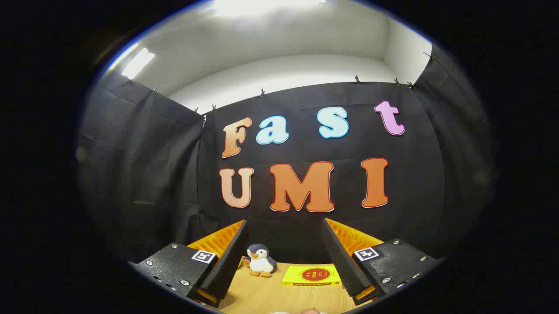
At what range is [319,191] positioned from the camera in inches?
28.38

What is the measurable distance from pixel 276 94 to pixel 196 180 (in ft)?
3.337

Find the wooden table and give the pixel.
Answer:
(270,297)

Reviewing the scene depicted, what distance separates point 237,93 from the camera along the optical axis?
1185mm

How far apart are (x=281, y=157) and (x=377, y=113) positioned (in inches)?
26.82

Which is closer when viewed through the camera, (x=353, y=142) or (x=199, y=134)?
(x=353, y=142)

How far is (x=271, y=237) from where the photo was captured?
75.0cm

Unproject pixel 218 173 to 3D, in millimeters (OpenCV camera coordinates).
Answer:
(-503, 97, 1005)

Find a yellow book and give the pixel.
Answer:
(311, 276)

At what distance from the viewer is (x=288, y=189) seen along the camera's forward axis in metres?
0.784

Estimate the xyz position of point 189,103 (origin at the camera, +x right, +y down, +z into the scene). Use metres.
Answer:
(-1.324, -0.951, 1.508)

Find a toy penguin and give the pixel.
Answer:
(261, 261)

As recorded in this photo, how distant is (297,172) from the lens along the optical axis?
2.594 ft

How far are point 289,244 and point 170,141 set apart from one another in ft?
3.999

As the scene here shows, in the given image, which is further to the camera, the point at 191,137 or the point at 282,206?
the point at 191,137

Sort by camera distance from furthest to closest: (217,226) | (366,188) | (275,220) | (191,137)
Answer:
1. (191,137)
2. (217,226)
3. (275,220)
4. (366,188)

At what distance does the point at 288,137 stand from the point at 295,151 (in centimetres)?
11.7

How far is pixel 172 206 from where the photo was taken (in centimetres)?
78.1

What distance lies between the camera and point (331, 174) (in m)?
0.722

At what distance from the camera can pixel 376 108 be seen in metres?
0.694
